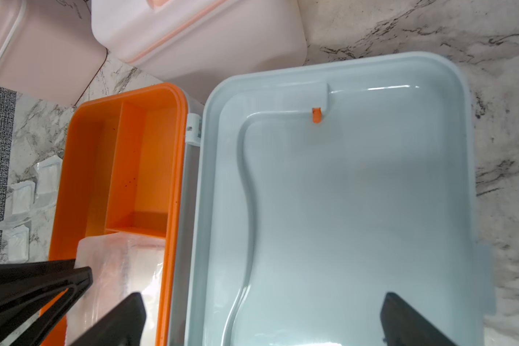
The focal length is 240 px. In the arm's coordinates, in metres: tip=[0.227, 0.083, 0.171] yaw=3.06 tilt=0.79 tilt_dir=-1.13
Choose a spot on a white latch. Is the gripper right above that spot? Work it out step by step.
White latch: pixel (193, 123)
Spot straight below the gripper: (314, 277)
Offset right in the picture ~ -0.072 m
Offset up in the picture ~ 0.095 m
Picture right, in the arm's axes = (cos(yaw), sin(yaw)) = (cos(3.06), sin(3.06)) = (-0.997, 0.082)
Picture up, in the arm's axes = (-sin(yaw), cos(yaw)) = (-0.082, -0.997)
Move = offset right * picture right + offset up * picture up = -0.072 * (-0.997, 0.082) + 0.095 * (-0.082, -0.997) = (0.064, -0.101) m
Goal = tip + move = (0.227, 0.083) + (0.064, -0.101) = (0.291, -0.018) m
Distance to move = sqrt(0.064**2 + (-0.101)**2) = 0.120 m
Lined up (within 0.02 m)? 0.120 >= 0.02, so no
